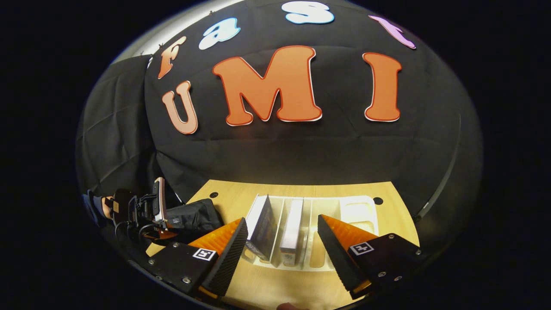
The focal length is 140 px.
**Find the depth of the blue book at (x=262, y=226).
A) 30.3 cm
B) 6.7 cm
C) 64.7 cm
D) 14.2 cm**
A

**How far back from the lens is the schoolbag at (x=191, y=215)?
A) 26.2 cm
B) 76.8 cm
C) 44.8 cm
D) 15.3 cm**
C

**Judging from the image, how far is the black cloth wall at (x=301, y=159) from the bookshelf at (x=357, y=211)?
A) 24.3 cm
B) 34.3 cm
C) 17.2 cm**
B

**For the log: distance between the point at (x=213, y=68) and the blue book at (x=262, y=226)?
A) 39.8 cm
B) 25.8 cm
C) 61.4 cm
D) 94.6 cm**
C

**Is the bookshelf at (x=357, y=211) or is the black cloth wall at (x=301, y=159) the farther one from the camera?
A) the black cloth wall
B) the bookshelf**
A

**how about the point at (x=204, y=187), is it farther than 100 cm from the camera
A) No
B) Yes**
A

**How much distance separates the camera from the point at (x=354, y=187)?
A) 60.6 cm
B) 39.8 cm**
A

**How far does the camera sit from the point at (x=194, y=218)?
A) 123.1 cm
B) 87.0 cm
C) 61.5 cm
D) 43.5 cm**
D

